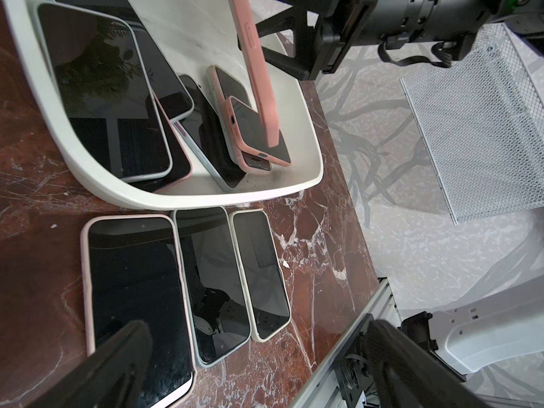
Of pixel (496, 376) and pixel (2, 210), the one with the larger depth is pixel (496, 376).
Pixel (26, 131) sits 16cm from the camera.
The camera is separated from pixel (18, 306) by 14cm.
Pixel (91, 306) and pixel (26, 131) sit about 13cm from each other.
